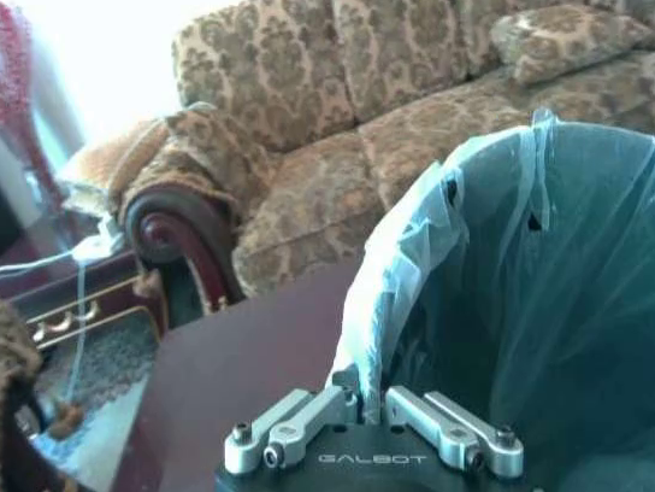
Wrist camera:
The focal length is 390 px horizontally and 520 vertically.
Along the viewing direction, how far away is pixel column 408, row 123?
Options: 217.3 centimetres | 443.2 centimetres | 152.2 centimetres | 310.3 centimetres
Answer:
152.2 centimetres
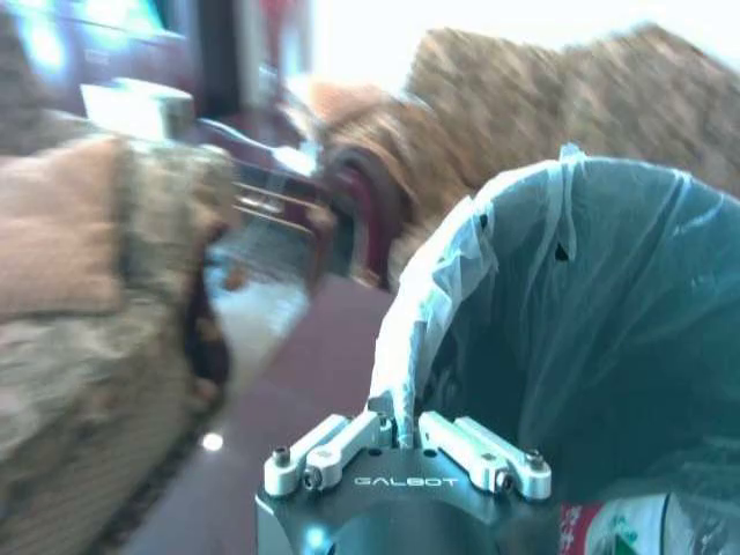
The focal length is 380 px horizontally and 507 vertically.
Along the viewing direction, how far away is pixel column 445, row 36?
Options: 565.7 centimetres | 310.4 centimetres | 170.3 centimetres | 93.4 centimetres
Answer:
170.3 centimetres
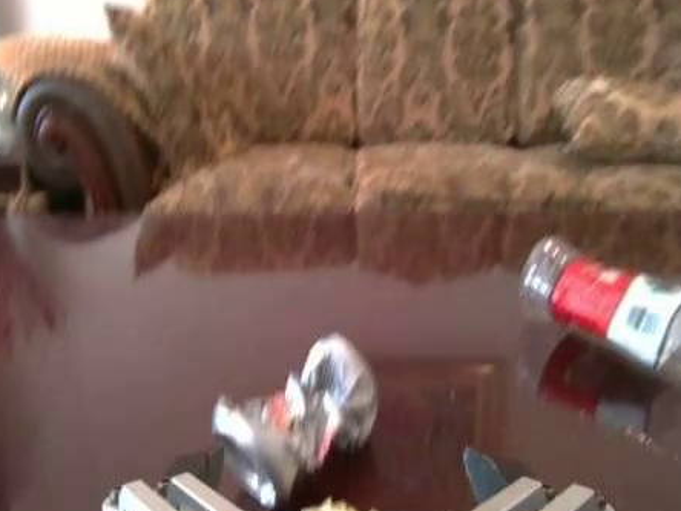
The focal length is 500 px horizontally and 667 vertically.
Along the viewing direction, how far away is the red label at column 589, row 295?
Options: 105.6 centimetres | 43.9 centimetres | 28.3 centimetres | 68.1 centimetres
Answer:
43.9 centimetres
